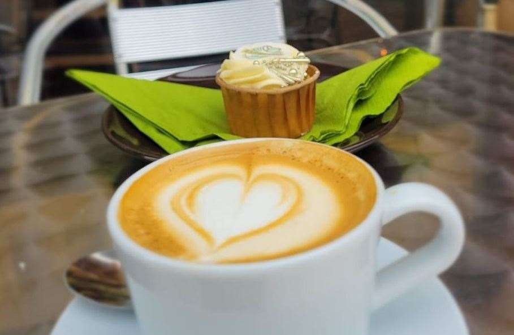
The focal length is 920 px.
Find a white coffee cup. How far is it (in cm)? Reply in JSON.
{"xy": [288, 279], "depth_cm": 32.6}
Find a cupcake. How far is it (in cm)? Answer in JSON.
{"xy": [268, 91], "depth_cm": 50.7}
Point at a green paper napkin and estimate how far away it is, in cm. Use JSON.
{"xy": [208, 115], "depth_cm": 52.5}
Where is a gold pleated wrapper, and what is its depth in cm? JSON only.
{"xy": [271, 108], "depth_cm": 50.7}
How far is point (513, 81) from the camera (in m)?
0.599
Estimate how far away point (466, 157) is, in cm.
50.0
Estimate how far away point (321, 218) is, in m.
0.348
